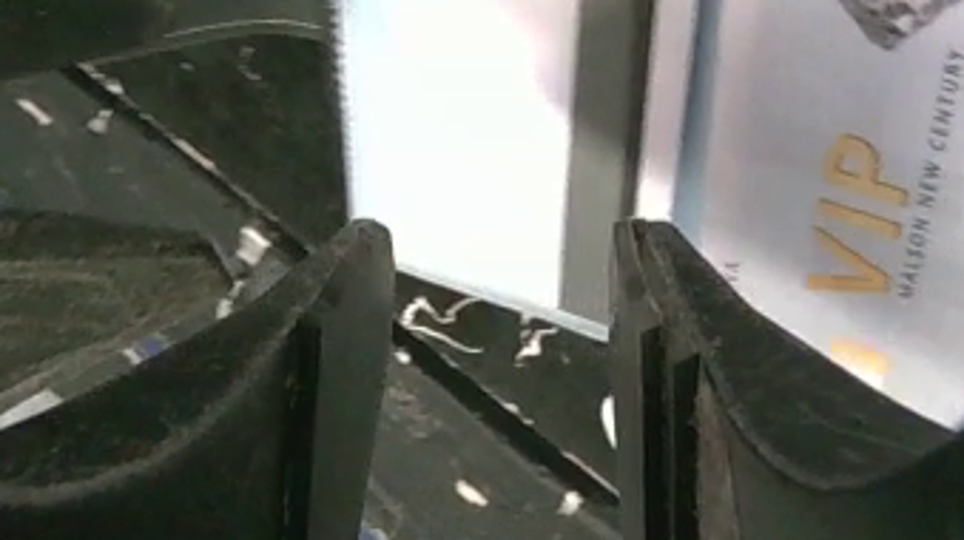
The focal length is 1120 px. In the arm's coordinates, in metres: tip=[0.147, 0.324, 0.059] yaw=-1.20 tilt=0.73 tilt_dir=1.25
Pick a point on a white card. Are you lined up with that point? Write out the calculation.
White card: at (501, 75)
Spot straight below the gripper: (629, 142)
Gap right in the image ≈ -0.025 m
Gap up in the image ≈ 0.005 m
Image right, in the arm's axes = (cos(yaw), sin(yaw)) = (cos(-1.20), sin(-1.20)) = (0.362, -0.932)
Image up, in the arm's axes = (-sin(yaw), cos(yaw)) = (0.932, 0.362)
Move = gap right × image right + gap up × image up = -0.025 × (0.362, -0.932) + 0.005 × (0.932, 0.362) = (-0.004, 0.025) m
Target = tip + move = (0.147, 0.324) + (-0.004, 0.025) = (0.143, 0.349) m
Length of the move = √((-0.004)² + 0.025²) = 0.025 m
Lined up (within 0.02 m)? 0.025 ≥ 0.02, so no
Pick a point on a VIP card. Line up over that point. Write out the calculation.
VIP card: at (928, 132)
Spot straight below the gripper: (629, 142)
Gap right in the image ≈ 0.046 m
Gap up in the image ≈ 0.015 m
Image right, in the arm's axes = (cos(yaw), sin(yaw)) = (cos(-1.20), sin(-1.20)) = (0.362, -0.932)
Image up, in the arm's axes = (-sin(yaw), cos(yaw)) = (0.932, 0.362)
Move = gap right × image right + gap up × image up = 0.046 × (0.362, -0.932) + 0.015 × (0.932, 0.362) = (0.031, -0.037) m
Target = tip + move = (0.147, 0.324) + (0.031, -0.037) = (0.178, 0.287) m
Length of the move = √(0.031² + (-0.037)²) = 0.048 m
Already lined up (within 0.02 m)? 0.048 ≥ 0.02, so no
